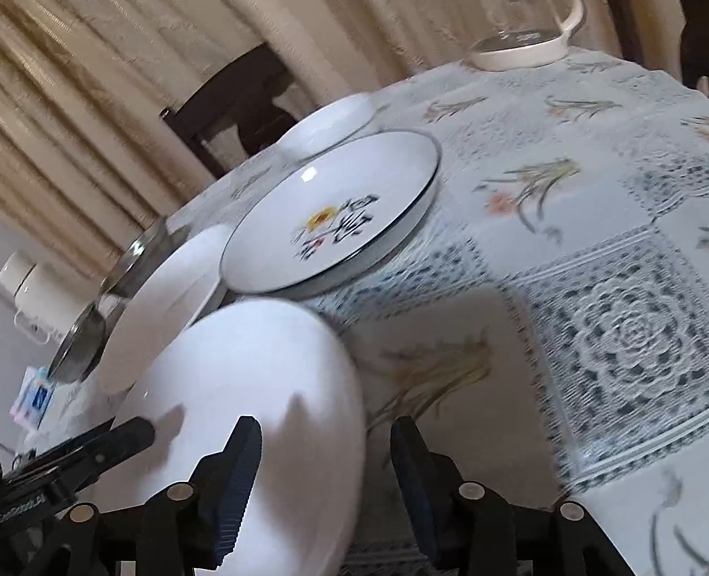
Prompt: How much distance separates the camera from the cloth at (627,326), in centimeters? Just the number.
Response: 11.0

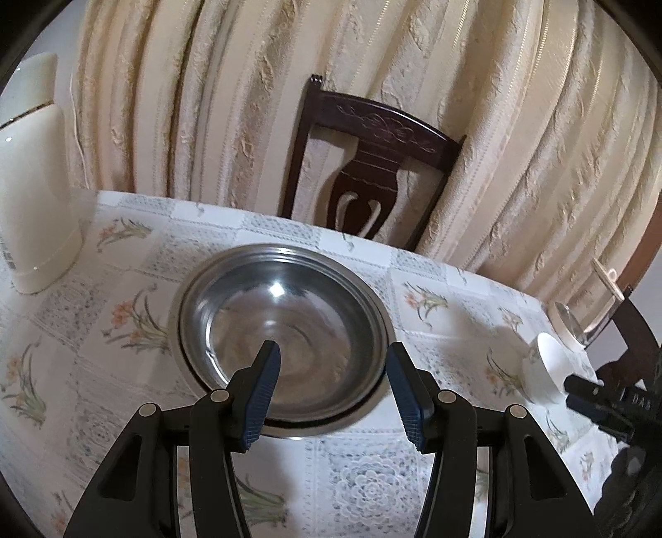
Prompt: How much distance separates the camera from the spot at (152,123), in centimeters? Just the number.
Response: 39.7

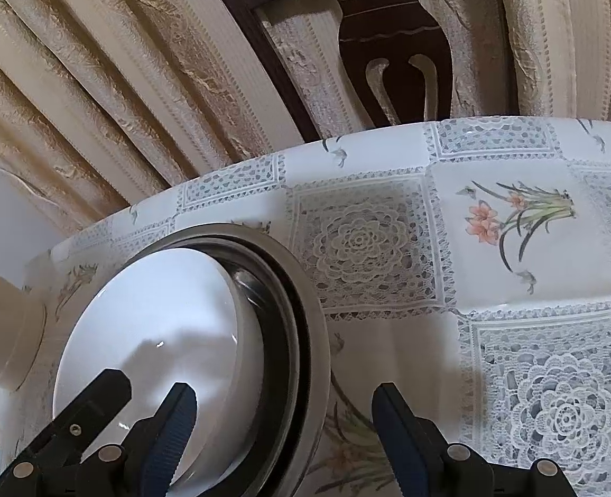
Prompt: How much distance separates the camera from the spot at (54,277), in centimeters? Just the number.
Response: 32.2

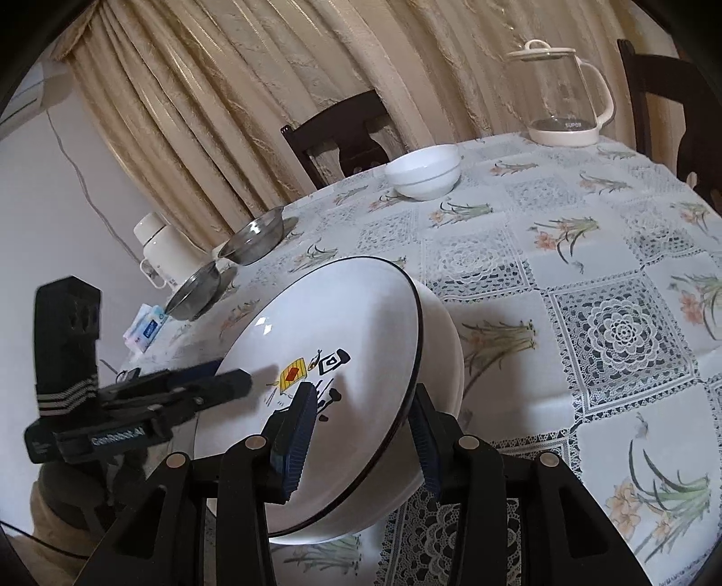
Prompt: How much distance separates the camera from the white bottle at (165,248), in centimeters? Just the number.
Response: 57.2

